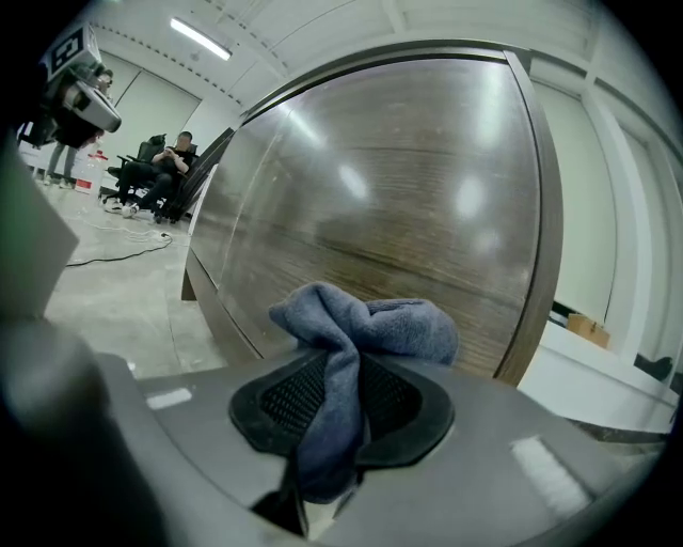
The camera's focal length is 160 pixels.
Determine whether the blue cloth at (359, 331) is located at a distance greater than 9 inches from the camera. Nope.
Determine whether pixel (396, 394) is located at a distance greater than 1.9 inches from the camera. Yep.
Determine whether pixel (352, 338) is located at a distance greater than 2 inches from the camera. Yep.
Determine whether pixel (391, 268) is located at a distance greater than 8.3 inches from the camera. Nope.
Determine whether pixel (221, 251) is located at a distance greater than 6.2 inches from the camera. Yep.
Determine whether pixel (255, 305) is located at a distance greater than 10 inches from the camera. Nope.
